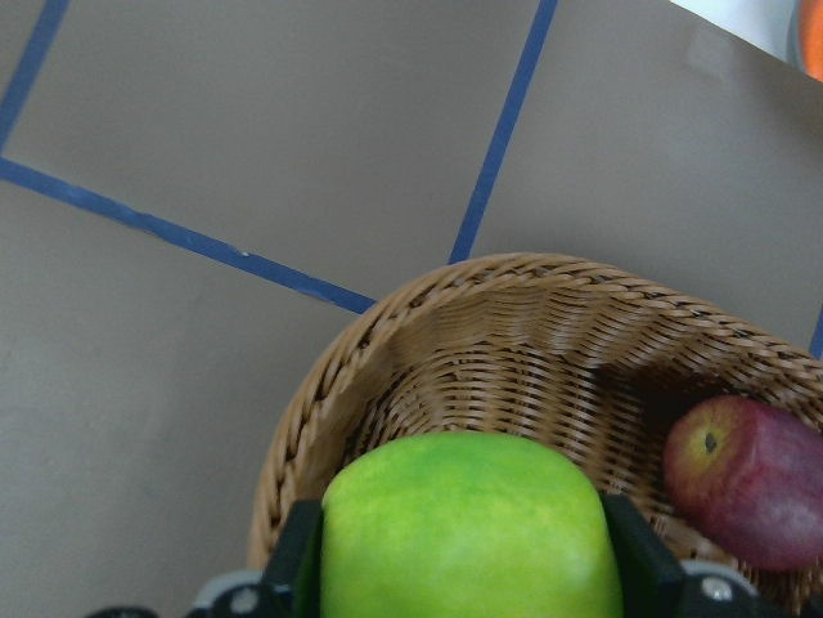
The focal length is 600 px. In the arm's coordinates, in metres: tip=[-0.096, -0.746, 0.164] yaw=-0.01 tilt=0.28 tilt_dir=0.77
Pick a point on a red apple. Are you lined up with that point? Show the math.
Red apple: at (741, 460)
Where the gripper would land: (458, 524)
Gap right in the image ≈ 0.158 m
Gap up in the image ≈ -0.004 m
Image right, in the arm's axes = (cos(yaw), sin(yaw)) = (cos(-0.01), sin(-0.01)) = (1.000, -0.010)
Image up, in the arm's axes = (-sin(yaw), cos(yaw)) = (0.010, 1.000)
Move = gap right × image right + gap up × image up = 0.158 × (1.000, -0.010) + (-0.004) × (0.010, 1.000) = (0.158, -0.006) m
New position = tip + move = (-0.096, -0.746) + (0.158, -0.006) = (0.062, -0.752) m
Distance to move = √(0.158² + (-0.006)²) = 0.158 m
Lined up (within 0.02 m)? 0.158 ≥ 0.02, so no
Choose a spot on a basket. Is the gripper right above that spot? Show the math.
Basket: at (575, 354)
Where the gripper would land: (458, 524)
Gap right in the image ≈ 0.107 m
Gap up in the image ≈ 0.046 m
Image right, in the arm's axes = (cos(yaw), sin(yaw)) = (cos(-0.01), sin(-0.01)) = (1.000, -0.010)
Image up, in the arm's axes = (-sin(yaw), cos(yaw)) = (0.010, 1.000)
Move = gap right × image right + gap up × image up = 0.107 × (1.000, -0.010) + 0.046 × (0.010, 1.000) = (0.107, 0.045) m
New position = tip + move = (-0.096, -0.746) + (0.107, 0.045) = (0.011, -0.701) m
Distance to move = √(0.107² + 0.045²) = 0.116 m
Lined up (within 0.02 m)? 0.116 ≥ 0.02, so no
